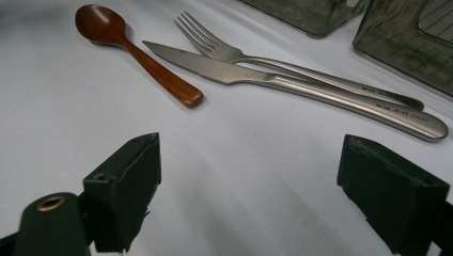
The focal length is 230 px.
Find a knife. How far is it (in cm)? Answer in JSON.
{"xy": [412, 121], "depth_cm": 13.8}
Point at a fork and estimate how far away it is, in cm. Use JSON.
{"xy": [214, 48], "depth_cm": 20.3}
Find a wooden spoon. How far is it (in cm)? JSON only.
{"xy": [99, 24], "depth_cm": 21.9}
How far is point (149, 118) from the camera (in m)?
0.16
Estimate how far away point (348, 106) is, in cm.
15.1
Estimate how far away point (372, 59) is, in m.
0.18
